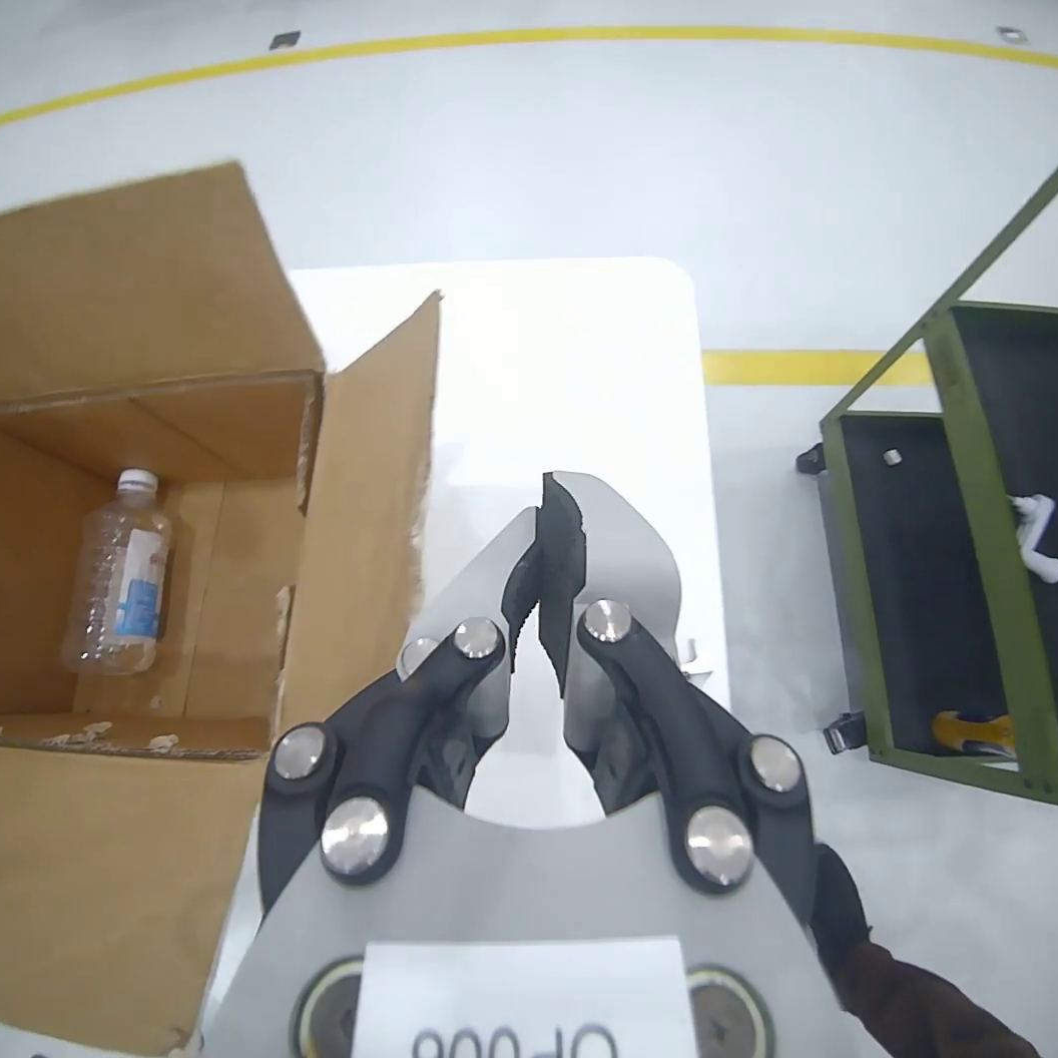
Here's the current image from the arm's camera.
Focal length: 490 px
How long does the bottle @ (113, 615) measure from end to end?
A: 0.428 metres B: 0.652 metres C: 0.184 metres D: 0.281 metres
C
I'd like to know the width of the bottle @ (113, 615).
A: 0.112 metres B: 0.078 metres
B
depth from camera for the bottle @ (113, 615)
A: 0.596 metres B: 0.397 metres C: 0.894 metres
B
